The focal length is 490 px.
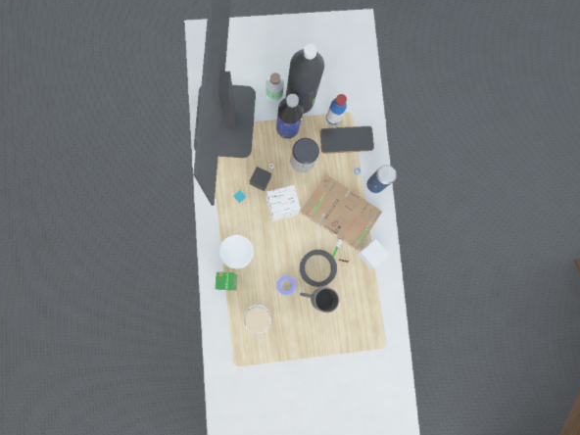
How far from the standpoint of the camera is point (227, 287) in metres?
1.194

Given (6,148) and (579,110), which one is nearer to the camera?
(6,148)

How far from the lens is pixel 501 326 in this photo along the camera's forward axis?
6.790ft

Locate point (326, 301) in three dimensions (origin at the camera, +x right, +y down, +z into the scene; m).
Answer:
(0.103, 0.236, 1.389)

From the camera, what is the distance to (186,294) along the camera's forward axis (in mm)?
2010

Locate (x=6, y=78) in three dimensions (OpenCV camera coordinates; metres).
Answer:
(-1.236, -0.605, 2.094)

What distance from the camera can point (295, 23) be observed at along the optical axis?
4.960 feet

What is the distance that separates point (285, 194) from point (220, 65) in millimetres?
364

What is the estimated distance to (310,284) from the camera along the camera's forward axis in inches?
54.06

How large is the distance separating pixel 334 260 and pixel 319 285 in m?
0.083

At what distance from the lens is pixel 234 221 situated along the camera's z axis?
4.625ft

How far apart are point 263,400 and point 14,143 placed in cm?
154.9

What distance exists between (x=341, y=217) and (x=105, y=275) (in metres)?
1.110

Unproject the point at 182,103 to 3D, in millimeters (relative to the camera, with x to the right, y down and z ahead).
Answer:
(-467, -497, 2126)

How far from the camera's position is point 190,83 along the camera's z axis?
146.4 cm

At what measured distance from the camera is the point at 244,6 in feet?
7.242

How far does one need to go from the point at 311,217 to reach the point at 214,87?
485 millimetres

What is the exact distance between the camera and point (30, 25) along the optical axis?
7.006 feet

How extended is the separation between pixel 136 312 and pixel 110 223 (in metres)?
0.385
